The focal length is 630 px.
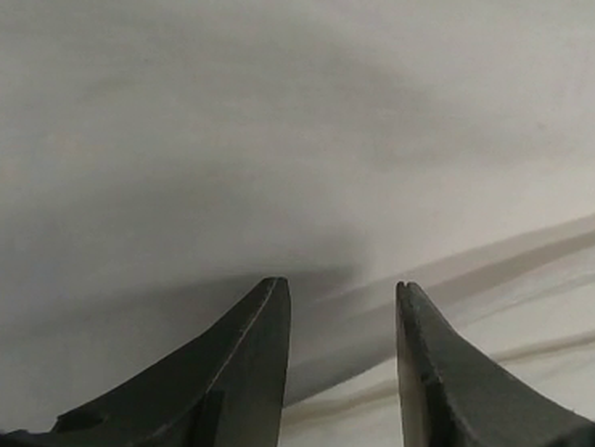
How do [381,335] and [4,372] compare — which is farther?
[381,335]

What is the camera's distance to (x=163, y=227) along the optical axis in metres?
0.14

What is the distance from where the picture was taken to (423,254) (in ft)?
0.57

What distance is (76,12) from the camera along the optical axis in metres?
0.12

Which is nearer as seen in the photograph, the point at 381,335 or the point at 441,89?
the point at 441,89

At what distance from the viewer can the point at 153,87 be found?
0.13 metres

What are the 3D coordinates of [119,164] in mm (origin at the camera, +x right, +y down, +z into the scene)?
(-37, -13, 137)

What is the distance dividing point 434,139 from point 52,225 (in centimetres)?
9.3

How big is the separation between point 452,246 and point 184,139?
82 mm

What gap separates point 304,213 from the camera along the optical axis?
156 mm

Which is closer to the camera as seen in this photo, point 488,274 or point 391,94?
point 391,94

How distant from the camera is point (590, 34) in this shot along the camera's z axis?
0.16 metres

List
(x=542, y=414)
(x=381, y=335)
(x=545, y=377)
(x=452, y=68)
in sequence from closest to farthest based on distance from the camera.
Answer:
(x=542, y=414)
(x=452, y=68)
(x=381, y=335)
(x=545, y=377)

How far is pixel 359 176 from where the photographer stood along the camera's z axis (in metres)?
0.16

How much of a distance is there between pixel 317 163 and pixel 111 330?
6.0 centimetres

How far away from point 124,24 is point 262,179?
45mm

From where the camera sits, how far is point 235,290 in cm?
15.5

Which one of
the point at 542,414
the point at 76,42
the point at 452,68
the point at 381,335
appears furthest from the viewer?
the point at 381,335

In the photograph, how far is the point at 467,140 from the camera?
0.17m

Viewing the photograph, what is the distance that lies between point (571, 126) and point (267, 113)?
0.09 metres

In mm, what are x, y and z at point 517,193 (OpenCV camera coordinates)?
(65, -9, 180)

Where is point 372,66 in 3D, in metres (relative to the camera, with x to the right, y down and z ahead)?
(0.017, -0.037, 0.144)

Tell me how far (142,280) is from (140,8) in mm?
59
